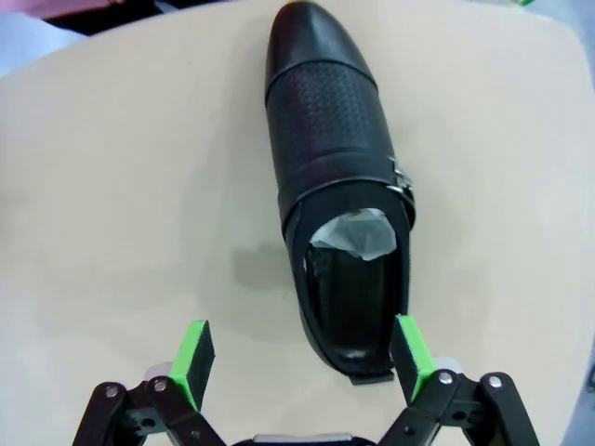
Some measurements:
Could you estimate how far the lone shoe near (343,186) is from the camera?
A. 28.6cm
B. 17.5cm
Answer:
B
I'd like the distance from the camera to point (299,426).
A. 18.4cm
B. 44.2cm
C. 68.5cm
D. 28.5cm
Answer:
D
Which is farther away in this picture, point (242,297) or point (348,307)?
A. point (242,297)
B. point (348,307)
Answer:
A
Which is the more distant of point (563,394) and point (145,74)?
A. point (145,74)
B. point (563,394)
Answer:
B
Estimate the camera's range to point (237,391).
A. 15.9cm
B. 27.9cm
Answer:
B
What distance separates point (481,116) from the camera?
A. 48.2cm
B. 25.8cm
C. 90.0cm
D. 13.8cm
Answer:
B
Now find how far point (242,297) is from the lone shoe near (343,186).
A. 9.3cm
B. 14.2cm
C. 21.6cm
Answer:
B
